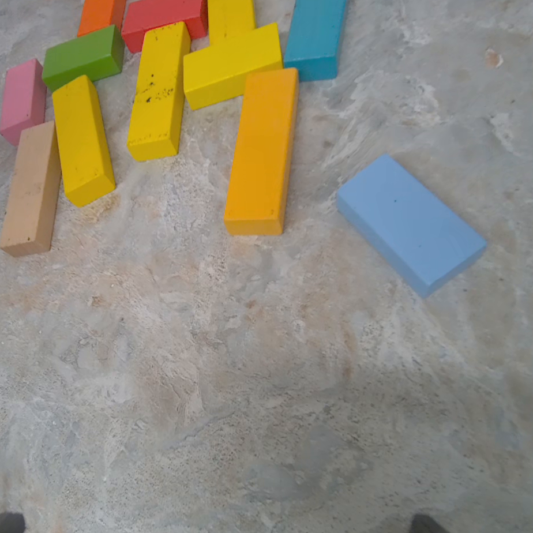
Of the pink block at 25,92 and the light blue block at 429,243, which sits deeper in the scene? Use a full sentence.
In this photo, of the pink block at 25,92 and the light blue block at 429,243, the more distant one is the pink block.
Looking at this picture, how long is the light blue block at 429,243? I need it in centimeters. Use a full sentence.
The longest side of the light blue block at 429,243 is approximately 6 cm.
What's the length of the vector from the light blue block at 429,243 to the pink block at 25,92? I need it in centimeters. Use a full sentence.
The estimated distance from the pink block at 25,92 to the light blue block at 429,243 is 30 cm.
